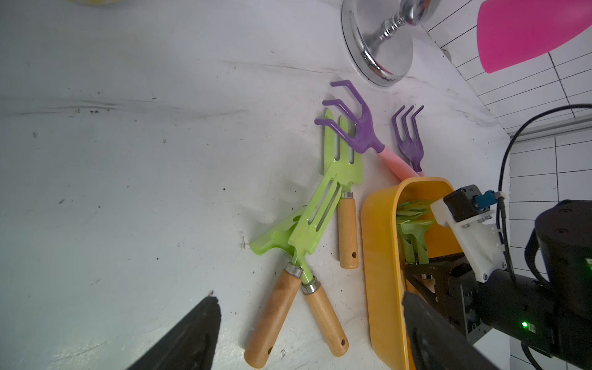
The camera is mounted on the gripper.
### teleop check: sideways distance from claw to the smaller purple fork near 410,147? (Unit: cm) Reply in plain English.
For the fingers to line up with the smaller purple fork near 410,147, the hand should shift 19 cm right.

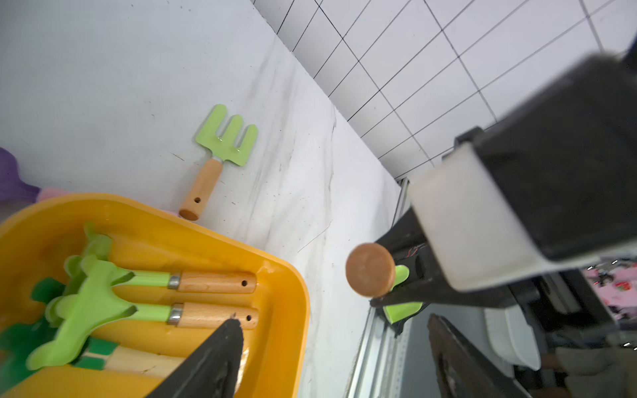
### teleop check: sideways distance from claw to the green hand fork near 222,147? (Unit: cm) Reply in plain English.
For the fingers to line up with the green hand fork near 222,147, the hand should shift 15 cm left.

